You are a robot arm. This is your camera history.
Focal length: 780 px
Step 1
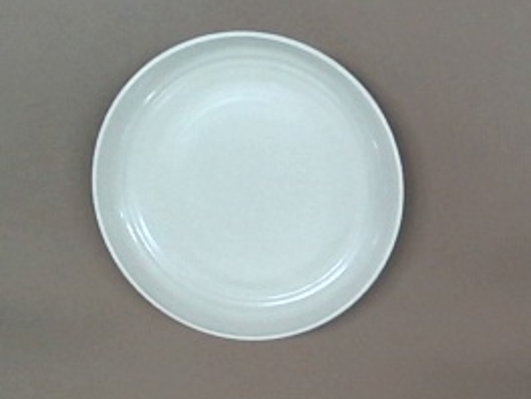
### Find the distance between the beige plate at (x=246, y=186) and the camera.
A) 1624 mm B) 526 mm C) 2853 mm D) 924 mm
B

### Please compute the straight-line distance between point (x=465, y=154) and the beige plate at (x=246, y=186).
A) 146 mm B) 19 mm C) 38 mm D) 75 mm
A

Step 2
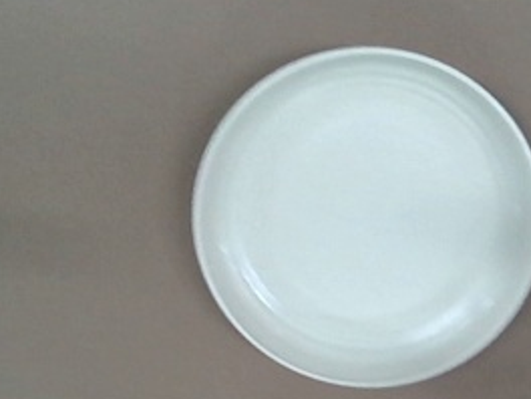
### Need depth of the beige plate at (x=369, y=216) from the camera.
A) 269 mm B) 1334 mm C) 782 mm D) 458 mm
D

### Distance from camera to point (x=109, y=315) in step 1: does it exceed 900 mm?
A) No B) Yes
A

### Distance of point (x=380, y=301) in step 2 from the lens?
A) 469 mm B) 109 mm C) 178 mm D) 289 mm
A

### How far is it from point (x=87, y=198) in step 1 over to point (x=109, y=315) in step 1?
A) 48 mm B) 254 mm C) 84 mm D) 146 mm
C

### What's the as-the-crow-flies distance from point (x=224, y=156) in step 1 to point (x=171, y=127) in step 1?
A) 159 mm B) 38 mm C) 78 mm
B

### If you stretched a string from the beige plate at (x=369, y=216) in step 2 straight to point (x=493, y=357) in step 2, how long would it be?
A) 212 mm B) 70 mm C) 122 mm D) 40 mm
C

